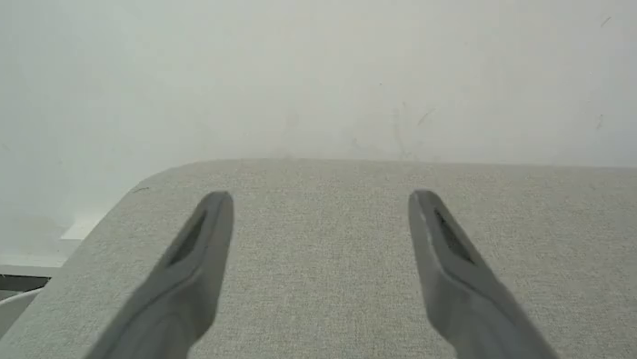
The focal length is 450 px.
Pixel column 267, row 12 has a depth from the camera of 0.558 m.
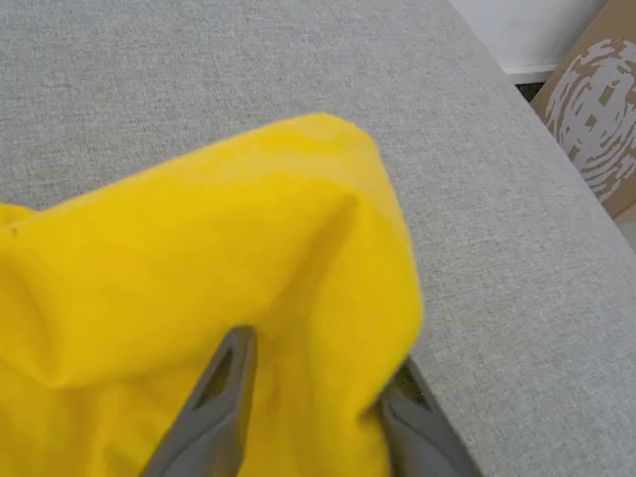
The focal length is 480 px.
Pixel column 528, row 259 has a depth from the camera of 0.204 m.
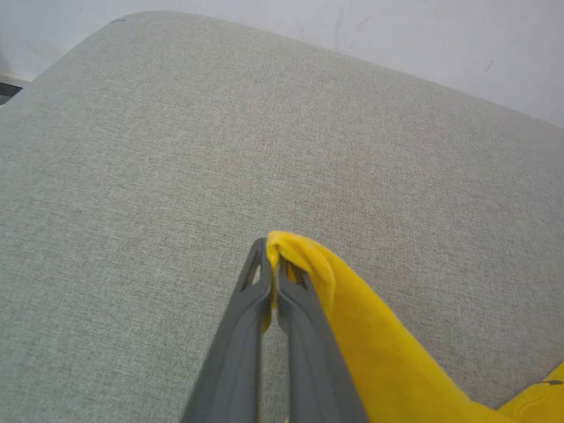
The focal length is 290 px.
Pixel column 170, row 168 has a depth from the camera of 0.204 m.
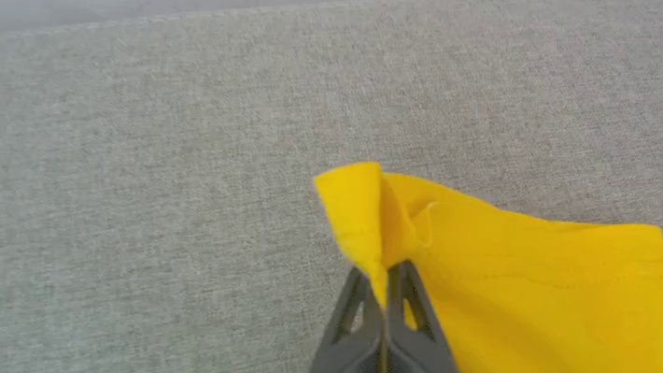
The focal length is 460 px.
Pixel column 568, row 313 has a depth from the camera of 0.143 m.
